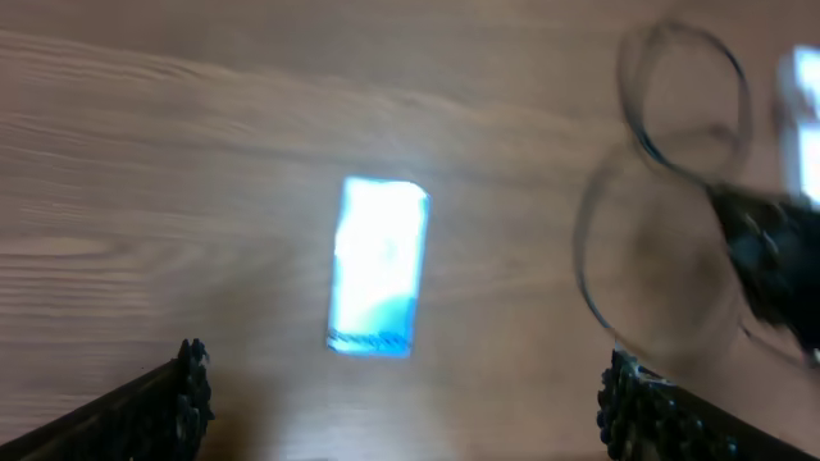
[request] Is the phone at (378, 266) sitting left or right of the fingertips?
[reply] left
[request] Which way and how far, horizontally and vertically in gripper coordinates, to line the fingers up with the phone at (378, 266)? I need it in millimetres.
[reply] left 30 mm, down 130 mm
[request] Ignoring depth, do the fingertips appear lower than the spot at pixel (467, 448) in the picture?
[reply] no
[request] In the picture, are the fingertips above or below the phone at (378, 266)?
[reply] below
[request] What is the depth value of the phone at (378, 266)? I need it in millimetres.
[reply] around 390 mm
